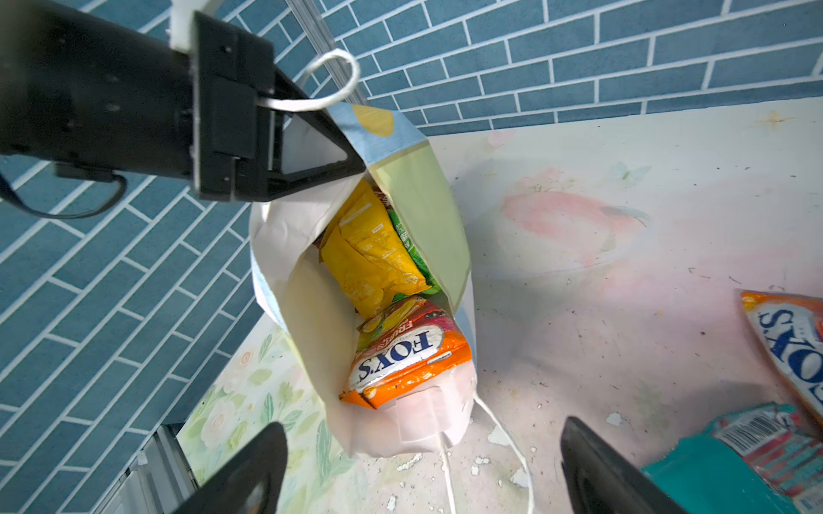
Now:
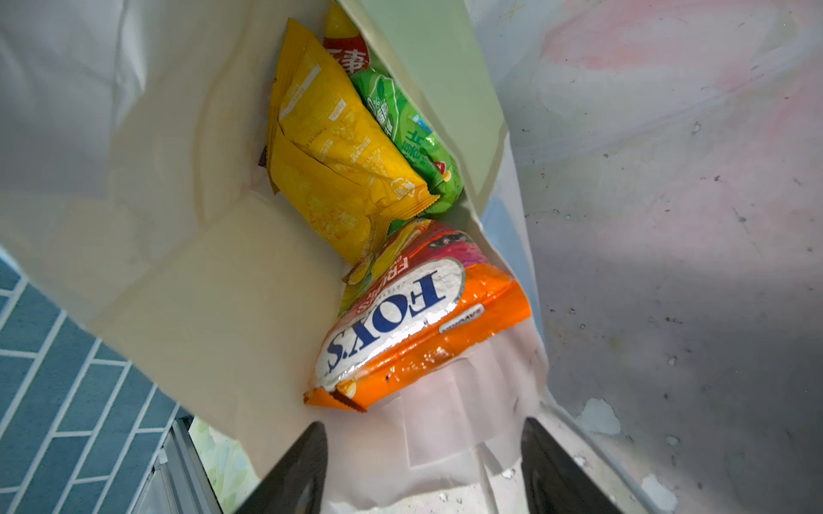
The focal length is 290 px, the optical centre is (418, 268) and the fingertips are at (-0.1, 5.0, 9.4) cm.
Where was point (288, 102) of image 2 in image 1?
[347, 217]
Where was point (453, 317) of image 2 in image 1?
[435, 356]
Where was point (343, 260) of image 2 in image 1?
[357, 314]
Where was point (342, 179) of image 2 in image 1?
[371, 264]
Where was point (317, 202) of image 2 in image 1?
[351, 275]
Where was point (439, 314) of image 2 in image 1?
[428, 354]
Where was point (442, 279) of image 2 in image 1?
[431, 336]
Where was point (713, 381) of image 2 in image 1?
[556, 418]
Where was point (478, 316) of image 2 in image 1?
[448, 357]
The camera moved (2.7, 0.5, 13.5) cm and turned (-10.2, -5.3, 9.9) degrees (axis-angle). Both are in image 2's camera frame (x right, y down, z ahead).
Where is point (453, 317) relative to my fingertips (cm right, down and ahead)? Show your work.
Match in image 1: (435, 356)
Lens distortion: small, but non-square pixels can throw off triangulation
Depth by eye ~ 11.2 cm
Right of the camera ~ 1.4 cm
Down from the camera ~ 1.7 cm
Offset = (right, down, depth) - fingertips = (1.4, 1.7, 11.2) - (-0.1, 5.0, 9.4) = (1.5, -3.3, 1.8) cm
Between the fingers? no
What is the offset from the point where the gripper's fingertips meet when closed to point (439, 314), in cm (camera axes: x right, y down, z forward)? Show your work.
Match in image 1: (428, 354)
Lens distortion: small, but non-square pixels can throw off triangulation
Depth by eye ~ 11.4 cm
Right of the camera = (x - centre x) * depth / focal length = (439 - 418) * 11.4 / 290 = 0.8 cm
Down from the camera = (y - centre y) * depth / focal length = (314 - 268) * 11.4 / 290 = 1.8 cm
Offset = (right, down, depth) - fingertips = (0.8, 1.8, 11.4) - (-0.1, 5.0, 9.4) = (0.9, -3.2, 2.0) cm
Between the fingers? no
